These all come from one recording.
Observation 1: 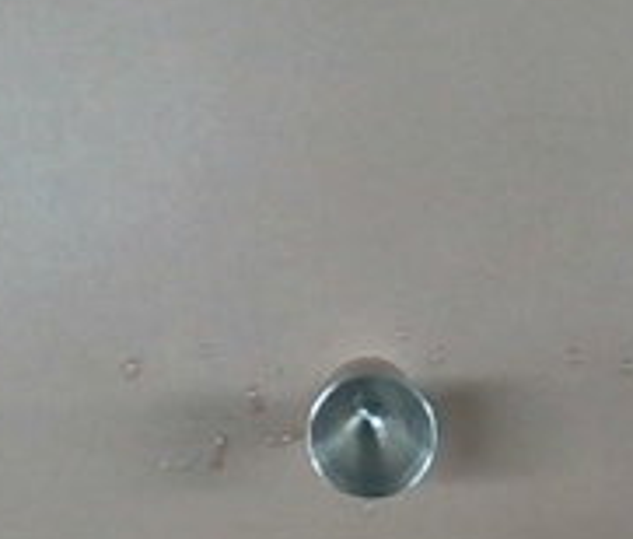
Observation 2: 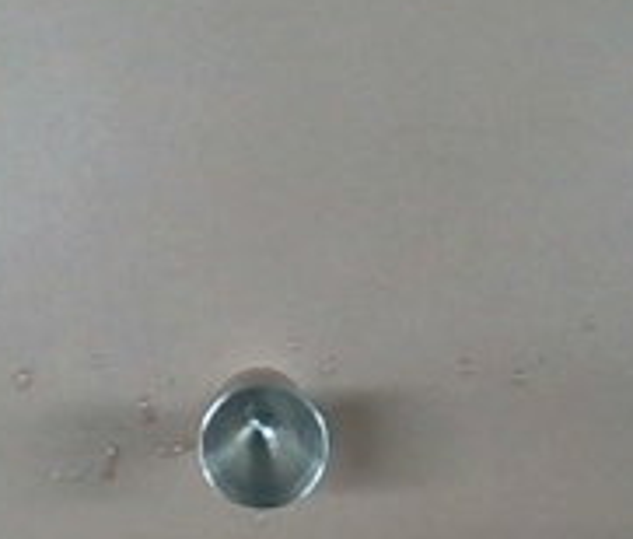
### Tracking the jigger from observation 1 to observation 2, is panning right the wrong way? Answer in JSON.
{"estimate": "yes"}

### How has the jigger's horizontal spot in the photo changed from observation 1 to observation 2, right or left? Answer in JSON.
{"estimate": "left"}

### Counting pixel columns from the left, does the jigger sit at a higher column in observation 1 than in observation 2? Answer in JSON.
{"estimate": "yes"}

